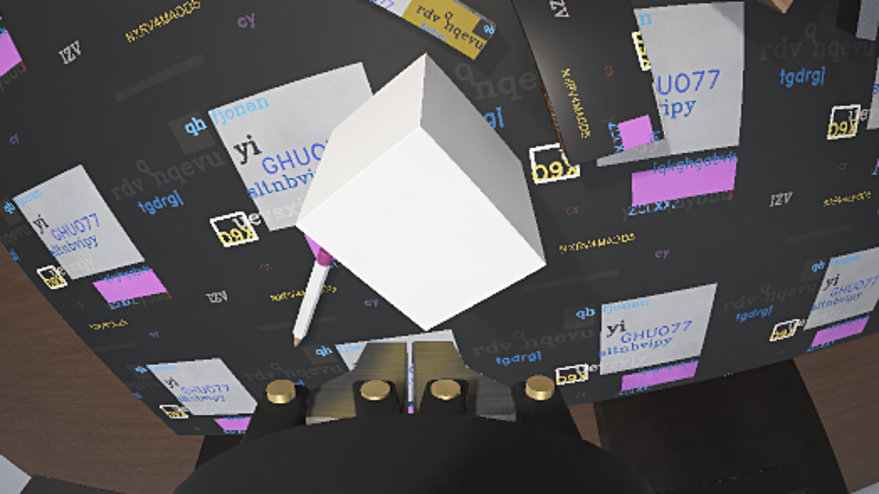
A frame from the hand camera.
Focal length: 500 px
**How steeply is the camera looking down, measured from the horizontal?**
51°

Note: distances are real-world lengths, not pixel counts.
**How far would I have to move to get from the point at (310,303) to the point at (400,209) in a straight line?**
155 mm

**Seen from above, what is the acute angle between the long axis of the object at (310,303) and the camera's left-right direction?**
67°

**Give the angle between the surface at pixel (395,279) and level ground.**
0°

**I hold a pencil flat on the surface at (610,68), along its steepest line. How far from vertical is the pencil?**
79°

